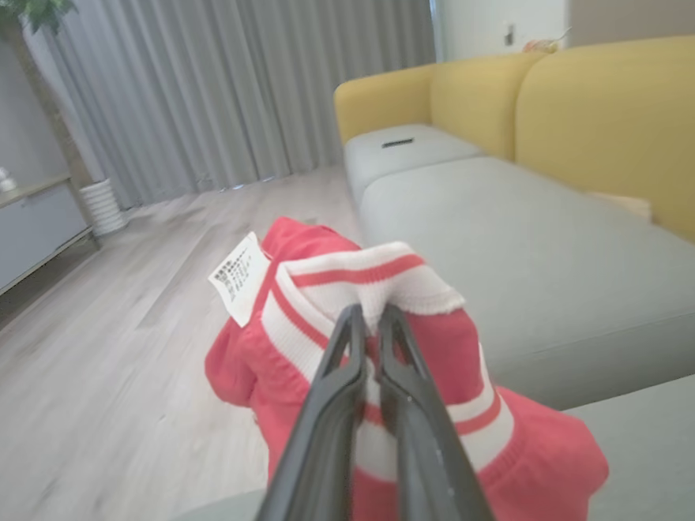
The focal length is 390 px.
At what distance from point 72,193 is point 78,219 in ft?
0.572

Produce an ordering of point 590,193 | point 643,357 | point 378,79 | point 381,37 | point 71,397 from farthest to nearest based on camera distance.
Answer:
1. point 381,37
2. point 378,79
3. point 71,397
4. point 590,193
5. point 643,357

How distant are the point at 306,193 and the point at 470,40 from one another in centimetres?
152.1

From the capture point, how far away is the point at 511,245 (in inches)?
30.47

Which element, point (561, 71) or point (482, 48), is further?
point (482, 48)

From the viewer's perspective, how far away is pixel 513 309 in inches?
23.66

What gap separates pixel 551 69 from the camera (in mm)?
1212

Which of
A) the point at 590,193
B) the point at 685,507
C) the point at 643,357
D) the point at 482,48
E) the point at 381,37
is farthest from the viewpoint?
the point at 381,37

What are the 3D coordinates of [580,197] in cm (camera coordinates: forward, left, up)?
(95.8, -59.9, 16.2)

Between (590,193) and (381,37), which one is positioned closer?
(590,193)

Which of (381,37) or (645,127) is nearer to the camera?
(645,127)

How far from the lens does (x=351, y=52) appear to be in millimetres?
3370

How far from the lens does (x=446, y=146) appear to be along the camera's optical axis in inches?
67.76

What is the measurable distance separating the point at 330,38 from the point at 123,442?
10.890 ft

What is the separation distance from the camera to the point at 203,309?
5.313 feet

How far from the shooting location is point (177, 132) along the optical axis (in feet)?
11.699

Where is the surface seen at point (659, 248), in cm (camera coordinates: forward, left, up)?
(67.8, -58.4, 2.4)

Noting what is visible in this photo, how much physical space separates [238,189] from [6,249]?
189.7cm

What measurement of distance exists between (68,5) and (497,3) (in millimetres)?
2645

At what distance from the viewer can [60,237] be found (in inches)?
93.48

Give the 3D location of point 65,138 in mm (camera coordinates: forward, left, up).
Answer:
(2889, 2045, 885)

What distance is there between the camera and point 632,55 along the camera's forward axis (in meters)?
0.893

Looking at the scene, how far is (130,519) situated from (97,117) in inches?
143.73
